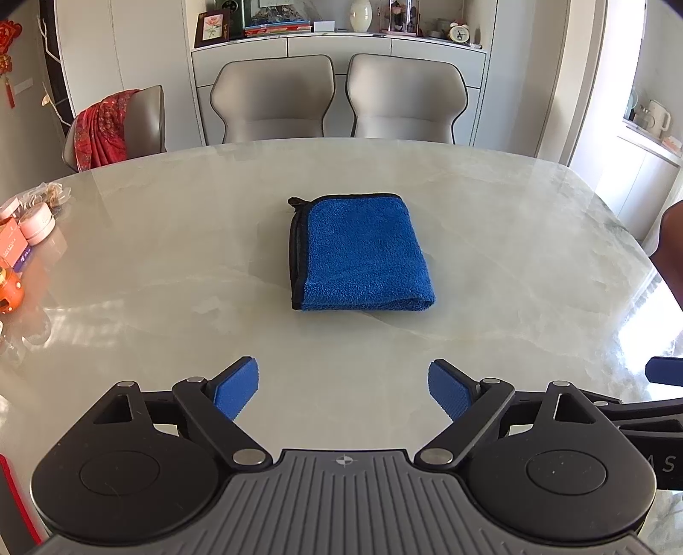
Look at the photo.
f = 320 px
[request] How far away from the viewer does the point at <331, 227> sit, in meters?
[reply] 0.383 meters.
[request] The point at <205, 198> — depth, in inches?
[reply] 18.4 inches.
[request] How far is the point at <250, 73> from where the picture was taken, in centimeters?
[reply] 92.8 centimeters.
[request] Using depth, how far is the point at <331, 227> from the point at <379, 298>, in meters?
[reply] 0.124 meters.
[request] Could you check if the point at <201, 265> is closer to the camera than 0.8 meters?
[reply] Yes.
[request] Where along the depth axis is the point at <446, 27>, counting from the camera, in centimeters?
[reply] 102.6 centimeters.
